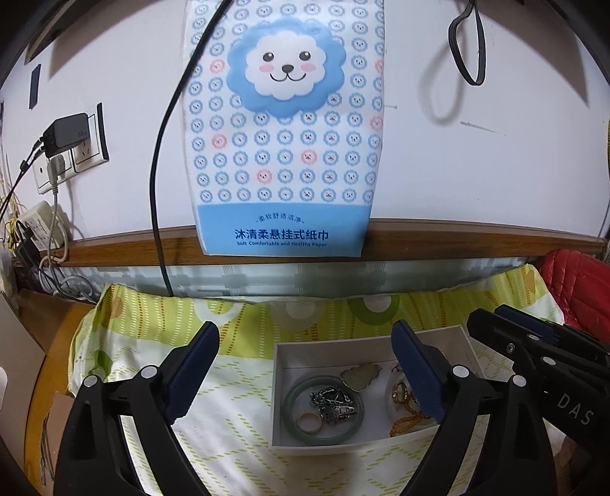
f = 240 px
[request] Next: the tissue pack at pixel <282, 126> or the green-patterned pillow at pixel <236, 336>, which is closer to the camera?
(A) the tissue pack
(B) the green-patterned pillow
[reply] A
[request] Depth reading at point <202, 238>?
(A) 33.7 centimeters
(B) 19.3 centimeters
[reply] B
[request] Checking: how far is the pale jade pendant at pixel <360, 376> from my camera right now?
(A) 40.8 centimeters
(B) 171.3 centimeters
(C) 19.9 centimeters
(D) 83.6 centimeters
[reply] C
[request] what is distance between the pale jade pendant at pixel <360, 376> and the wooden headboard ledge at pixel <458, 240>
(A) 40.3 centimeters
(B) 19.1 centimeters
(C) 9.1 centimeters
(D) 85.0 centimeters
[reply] B
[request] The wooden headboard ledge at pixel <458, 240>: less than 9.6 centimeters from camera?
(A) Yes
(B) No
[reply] B
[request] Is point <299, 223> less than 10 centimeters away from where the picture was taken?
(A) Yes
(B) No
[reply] B
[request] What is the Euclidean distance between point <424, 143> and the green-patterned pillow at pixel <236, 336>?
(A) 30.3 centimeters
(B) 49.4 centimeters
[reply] A
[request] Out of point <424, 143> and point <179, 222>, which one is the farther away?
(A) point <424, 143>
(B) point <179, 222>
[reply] B
